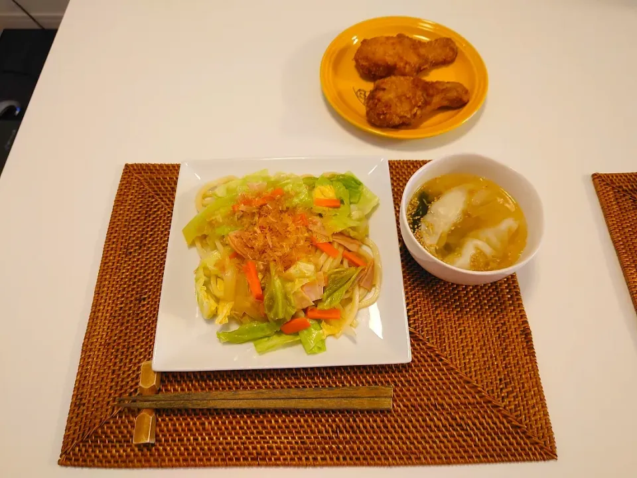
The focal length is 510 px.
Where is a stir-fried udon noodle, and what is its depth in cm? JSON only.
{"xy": [284, 256], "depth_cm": 45.6}
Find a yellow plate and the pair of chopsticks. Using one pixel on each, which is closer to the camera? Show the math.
Yellow plate: at (353, 85), depth ≈ 60.7 cm
Pair of chopsticks: at (271, 398), depth ≈ 41.8 cm
Comparison: 41.8 < 60.7
Closer: pair of chopsticks
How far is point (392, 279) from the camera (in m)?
0.451
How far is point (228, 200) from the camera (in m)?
0.485
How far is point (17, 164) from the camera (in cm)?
55.7
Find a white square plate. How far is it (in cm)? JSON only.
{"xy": [200, 334], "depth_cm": 43.5}
